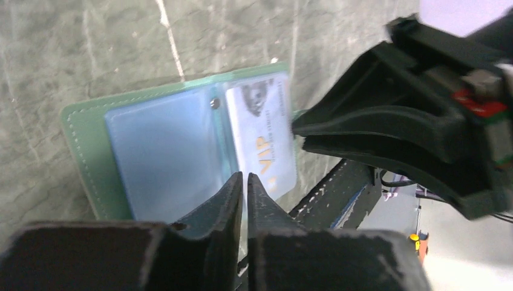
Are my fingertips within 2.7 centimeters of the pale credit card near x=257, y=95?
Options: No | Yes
No
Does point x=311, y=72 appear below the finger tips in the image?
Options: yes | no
no
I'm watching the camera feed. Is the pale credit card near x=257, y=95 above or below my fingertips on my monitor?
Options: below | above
above
